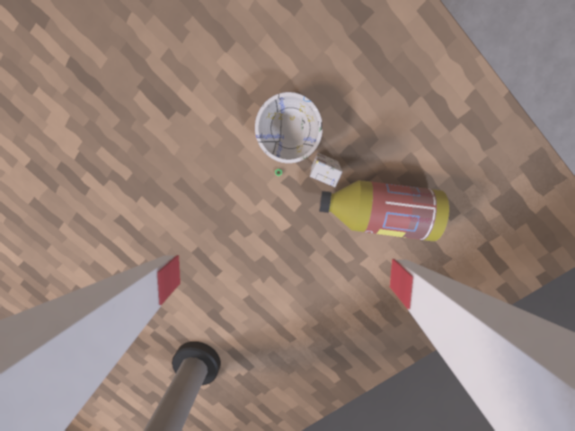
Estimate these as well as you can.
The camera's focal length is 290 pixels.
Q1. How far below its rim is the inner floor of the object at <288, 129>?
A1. 3.9 cm

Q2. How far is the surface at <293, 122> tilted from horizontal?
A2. 0°

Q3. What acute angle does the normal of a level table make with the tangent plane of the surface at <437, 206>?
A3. 54°

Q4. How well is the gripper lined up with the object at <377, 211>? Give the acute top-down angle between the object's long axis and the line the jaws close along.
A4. 5°

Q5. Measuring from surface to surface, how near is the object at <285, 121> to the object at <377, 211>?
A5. 5.1 cm

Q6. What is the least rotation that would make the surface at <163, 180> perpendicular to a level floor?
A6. 90°

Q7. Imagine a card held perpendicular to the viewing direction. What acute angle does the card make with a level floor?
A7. 19°

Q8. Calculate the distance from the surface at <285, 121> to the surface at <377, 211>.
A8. 17.6 cm

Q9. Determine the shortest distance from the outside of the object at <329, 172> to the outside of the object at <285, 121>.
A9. 0.7 cm

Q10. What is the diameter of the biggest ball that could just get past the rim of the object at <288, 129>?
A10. 7.8 cm

